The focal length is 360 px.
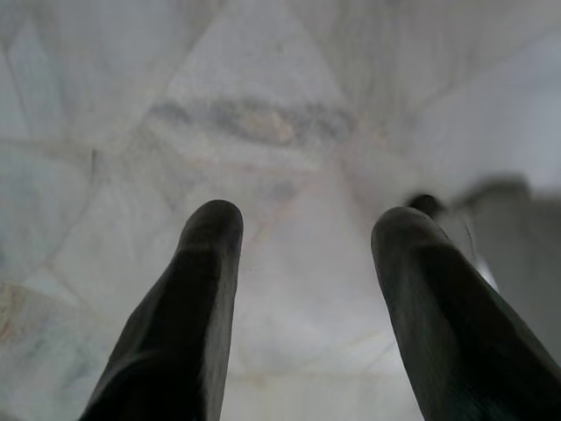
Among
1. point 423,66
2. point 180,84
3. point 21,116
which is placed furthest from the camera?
point 21,116

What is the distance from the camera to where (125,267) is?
0.752m

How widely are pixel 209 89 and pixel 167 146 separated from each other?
135 millimetres

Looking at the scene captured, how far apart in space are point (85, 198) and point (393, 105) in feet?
2.130

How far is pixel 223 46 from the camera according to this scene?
2.096ft

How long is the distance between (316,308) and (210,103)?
0.424 metres

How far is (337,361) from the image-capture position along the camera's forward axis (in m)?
0.661

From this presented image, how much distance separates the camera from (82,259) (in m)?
0.793

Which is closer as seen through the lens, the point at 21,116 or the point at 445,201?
the point at 445,201

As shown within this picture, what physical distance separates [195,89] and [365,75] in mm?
310

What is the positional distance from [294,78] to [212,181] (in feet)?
0.778

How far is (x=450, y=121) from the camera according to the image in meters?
0.576

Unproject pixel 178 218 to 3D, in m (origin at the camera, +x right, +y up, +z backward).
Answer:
(-0.202, -0.016, -0.692)

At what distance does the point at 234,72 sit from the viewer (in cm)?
63.9

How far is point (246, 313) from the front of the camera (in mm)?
684

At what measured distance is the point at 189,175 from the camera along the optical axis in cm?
67.7

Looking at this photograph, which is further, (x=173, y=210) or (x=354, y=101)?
(x=173, y=210)

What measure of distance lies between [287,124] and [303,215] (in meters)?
0.164

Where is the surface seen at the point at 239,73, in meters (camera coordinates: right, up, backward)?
(-0.076, 0.248, -0.637)

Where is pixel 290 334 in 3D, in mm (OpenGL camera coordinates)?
(16, -235, -672)

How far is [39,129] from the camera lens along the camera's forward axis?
30.88 inches

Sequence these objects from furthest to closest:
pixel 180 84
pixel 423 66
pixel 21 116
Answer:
1. pixel 21 116
2. pixel 180 84
3. pixel 423 66

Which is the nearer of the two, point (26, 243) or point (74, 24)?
point (74, 24)
